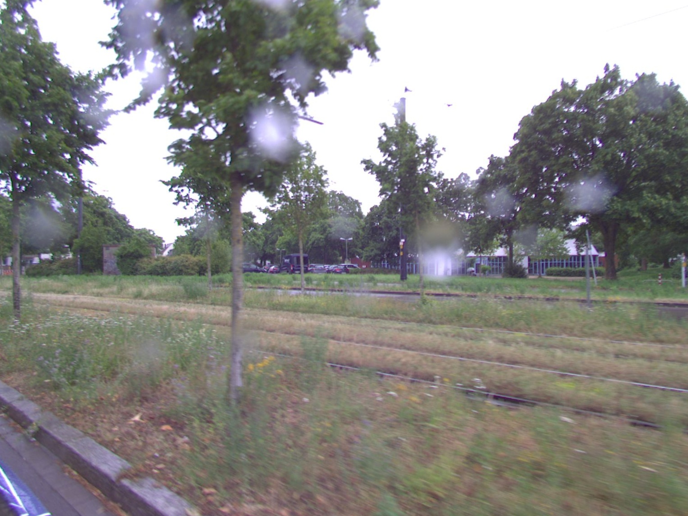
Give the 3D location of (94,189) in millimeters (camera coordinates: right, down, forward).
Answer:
(-5179, -1384, 9576)

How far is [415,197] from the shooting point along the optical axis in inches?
533

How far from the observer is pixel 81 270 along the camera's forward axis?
49000 mm

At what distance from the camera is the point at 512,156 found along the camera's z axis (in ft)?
92.4

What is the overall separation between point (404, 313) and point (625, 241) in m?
26.8

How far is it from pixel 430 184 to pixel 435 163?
71 centimetres

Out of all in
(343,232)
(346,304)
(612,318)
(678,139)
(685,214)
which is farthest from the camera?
(343,232)

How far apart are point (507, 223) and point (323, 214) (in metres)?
20.5

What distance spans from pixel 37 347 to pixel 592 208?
24185 mm

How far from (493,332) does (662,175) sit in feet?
74.7

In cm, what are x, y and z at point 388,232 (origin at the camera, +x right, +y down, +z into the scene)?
(480, -273, 4862)

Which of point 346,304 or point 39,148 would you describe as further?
point 346,304

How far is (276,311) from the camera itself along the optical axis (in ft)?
49.0

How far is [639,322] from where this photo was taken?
9162 mm

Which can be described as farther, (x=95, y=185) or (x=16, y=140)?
(x=95, y=185)

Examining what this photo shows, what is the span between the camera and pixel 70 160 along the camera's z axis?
9779 mm

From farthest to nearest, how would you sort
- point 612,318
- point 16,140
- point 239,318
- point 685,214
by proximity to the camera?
point 685,214
point 239,318
point 612,318
point 16,140

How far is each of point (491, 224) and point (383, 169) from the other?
878 inches

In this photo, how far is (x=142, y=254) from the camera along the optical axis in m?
45.0

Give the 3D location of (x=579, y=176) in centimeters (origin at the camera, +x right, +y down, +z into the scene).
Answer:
(1308, -437, 2446)

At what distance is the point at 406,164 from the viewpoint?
13262mm

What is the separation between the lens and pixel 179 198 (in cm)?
2063

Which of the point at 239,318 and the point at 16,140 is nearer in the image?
the point at 16,140
